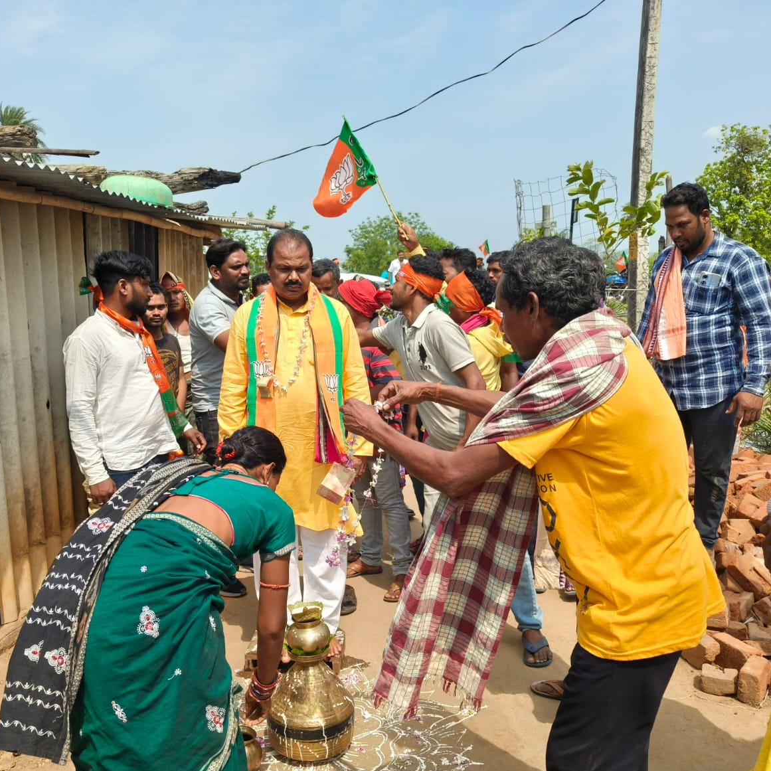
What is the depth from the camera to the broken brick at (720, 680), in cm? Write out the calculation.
Opposite edges: (697, 680), (736, 680)
Actual span across the view ≈ 20.6 cm
Apparent span = 736 - 697 = 39 px
Focal length ≈ 700 px
Distance from the camera = focal length × actual span / apparent span = 700 × 20.6 / 39 = 369.7 cm
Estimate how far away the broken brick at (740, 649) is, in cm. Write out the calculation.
Opposite edges: (713, 634), (762, 656)
Actual span across the view ≈ 29.7 cm
Apparent span = √((762 - 713)² + (656 - 634)²) = 54 px
Distance from the camera = focal length × actual span / apparent span = 700 × 29.7 / 54 = 385.0 cm
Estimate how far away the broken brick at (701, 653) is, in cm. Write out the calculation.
Opposite edges: (689, 664), (718, 642)
Actual span across the view ≈ 20.2 cm
Apparent span = √((718 - 689)² + (664 - 642)²) = 36 px
Distance from the camera = focal length × actual span / apparent span = 700 × 20.2 / 36 = 392.8 cm
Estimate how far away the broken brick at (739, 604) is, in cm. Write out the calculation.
Opposite edges: (742, 591), (742, 621)
Actual span across the view ≈ 19.2 cm
Apparent span = 621 - 591 = 30 px
Distance from the camera = focal length × actual span / apparent span = 700 × 19.2 / 30 = 448.0 cm
